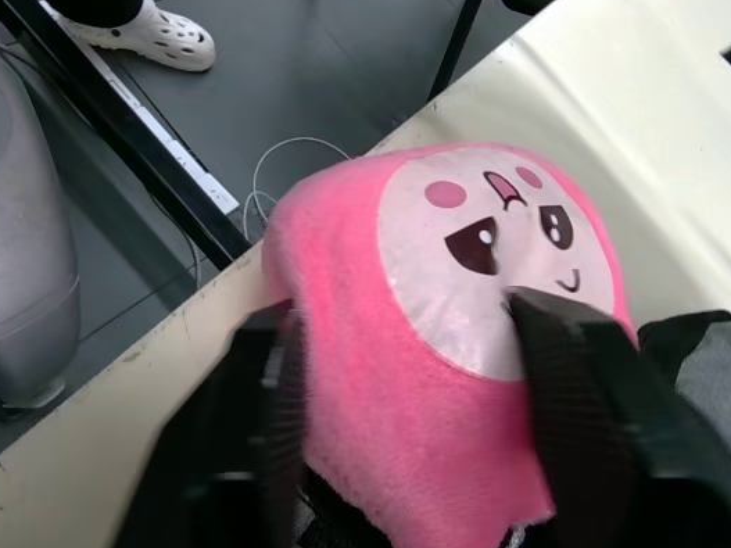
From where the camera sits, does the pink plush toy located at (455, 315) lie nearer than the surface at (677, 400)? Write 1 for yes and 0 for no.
0
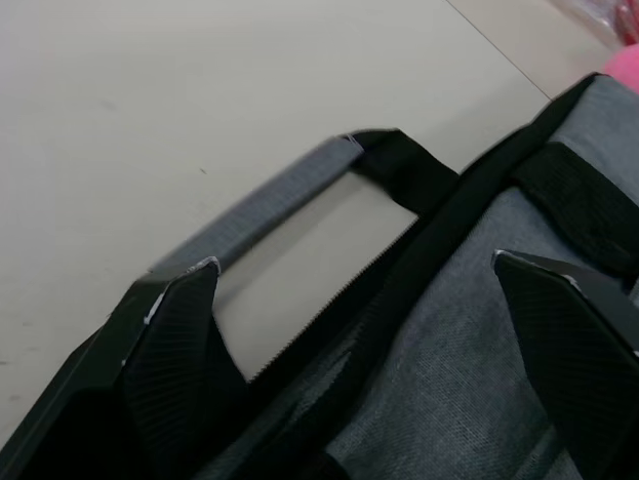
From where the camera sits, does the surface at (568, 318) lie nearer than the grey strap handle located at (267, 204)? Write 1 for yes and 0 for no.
1
